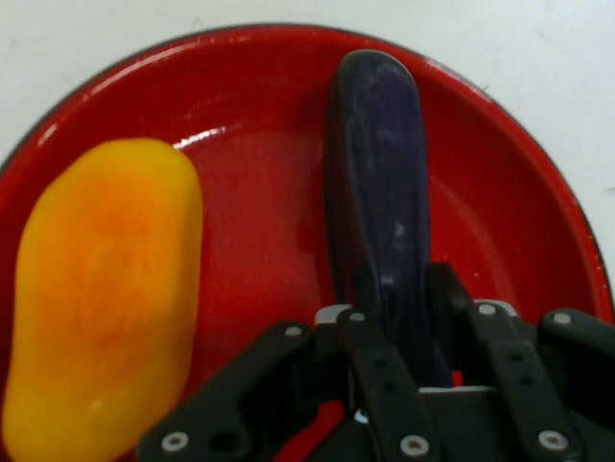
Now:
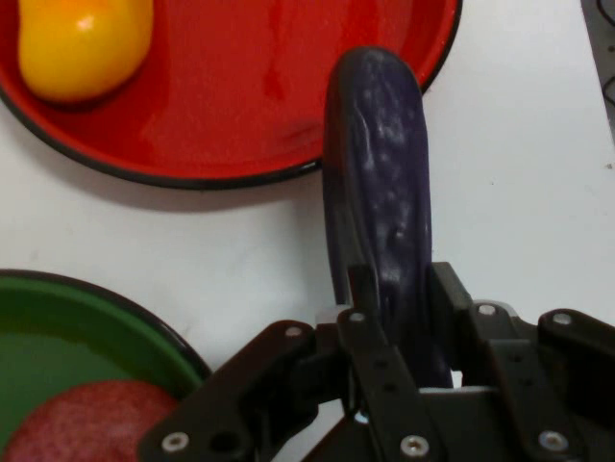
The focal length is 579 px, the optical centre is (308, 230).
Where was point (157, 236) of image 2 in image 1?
out of view
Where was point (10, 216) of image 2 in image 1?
out of view
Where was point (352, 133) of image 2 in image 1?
moved
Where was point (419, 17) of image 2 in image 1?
hidden
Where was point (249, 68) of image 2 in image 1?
hidden
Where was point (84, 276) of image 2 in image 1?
out of view
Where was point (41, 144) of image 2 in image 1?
out of view
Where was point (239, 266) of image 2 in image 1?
out of view
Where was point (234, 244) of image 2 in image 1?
out of view
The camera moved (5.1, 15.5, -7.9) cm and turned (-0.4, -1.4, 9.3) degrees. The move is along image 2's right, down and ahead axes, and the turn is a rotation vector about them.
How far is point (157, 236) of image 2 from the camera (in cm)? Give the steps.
Match in image 1: out of view, so can't triangulate
Depth ≈ 27.8 cm
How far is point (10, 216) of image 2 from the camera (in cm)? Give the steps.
Match in image 1: out of view, so can't triangulate
Depth ≈ 28.4 cm
